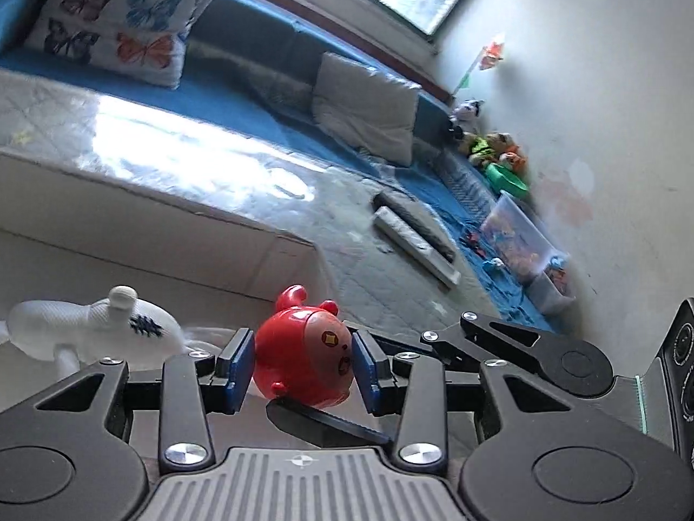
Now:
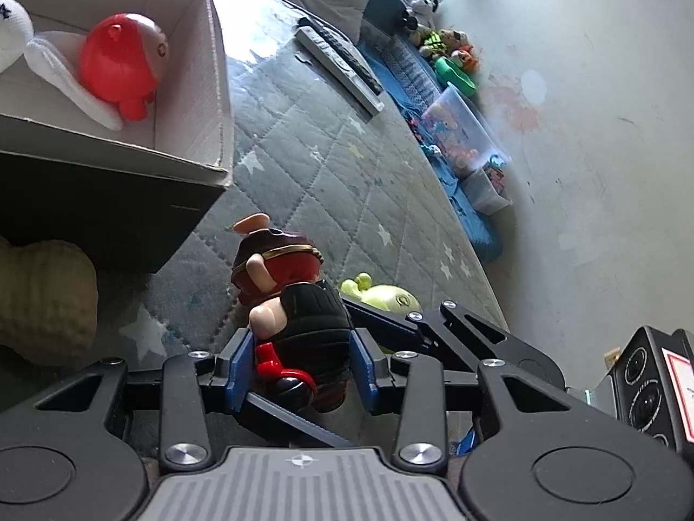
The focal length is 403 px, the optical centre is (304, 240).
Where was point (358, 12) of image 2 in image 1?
[408, 131]
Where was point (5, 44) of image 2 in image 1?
[165, 359]
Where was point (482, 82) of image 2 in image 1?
[532, 181]
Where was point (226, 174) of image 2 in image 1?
hidden
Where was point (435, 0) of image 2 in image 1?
[476, 104]
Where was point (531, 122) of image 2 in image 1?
[584, 213]
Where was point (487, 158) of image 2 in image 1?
[548, 261]
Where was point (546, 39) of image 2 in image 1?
[585, 124]
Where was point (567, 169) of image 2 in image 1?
[624, 254]
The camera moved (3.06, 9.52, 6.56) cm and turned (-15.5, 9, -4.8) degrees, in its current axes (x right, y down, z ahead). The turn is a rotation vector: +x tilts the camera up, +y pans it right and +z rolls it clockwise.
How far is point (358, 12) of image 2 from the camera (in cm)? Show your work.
Match in image 1: (408, 131)
Lens distortion: too large to triangulate
Depth: about 178.1 cm
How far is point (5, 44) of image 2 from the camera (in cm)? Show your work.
Match in image 1: (165, 359)
Lens distortion: too large to triangulate
Depth: about 13.4 cm
